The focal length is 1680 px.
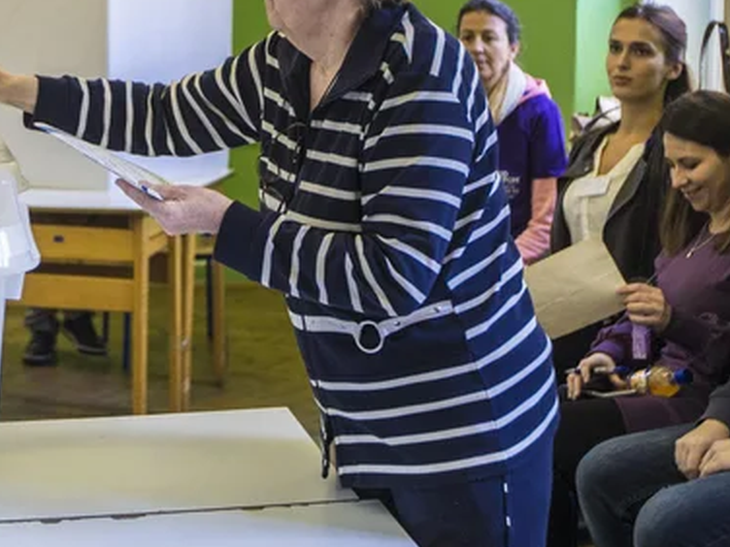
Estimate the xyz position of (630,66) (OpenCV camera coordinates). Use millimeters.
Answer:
(567, -443, 3613)

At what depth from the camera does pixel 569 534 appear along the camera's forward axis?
3.10 metres

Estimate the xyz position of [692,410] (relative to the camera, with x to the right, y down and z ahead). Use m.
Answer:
(0.57, 0.24, 2.99)

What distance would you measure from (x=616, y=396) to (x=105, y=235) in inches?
68.4

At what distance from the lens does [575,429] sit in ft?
9.94

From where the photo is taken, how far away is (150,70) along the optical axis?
4679 millimetres

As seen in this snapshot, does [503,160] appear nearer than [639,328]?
No

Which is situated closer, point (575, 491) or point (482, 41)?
point (575, 491)

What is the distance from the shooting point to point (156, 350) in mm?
5725

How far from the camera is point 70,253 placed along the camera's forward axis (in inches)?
172

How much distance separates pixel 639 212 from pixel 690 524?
3.50ft

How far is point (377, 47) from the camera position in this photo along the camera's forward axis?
5.30 ft

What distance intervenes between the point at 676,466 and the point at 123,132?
1210mm

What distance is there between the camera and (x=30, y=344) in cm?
560

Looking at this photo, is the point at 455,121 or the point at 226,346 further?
the point at 226,346

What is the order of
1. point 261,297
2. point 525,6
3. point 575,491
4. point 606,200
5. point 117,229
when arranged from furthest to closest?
1. point 261,297
2. point 525,6
3. point 117,229
4. point 606,200
5. point 575,491

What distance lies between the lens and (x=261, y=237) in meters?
1.58

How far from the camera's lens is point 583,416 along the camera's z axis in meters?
3.05

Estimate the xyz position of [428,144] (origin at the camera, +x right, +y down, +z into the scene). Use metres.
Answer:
(0.06, -0.12, 1.58)

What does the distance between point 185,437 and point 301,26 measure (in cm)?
57

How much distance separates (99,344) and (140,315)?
4.23ft

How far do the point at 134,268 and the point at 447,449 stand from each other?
2.79 metres

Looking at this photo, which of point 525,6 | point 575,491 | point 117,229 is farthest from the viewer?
point 525,6
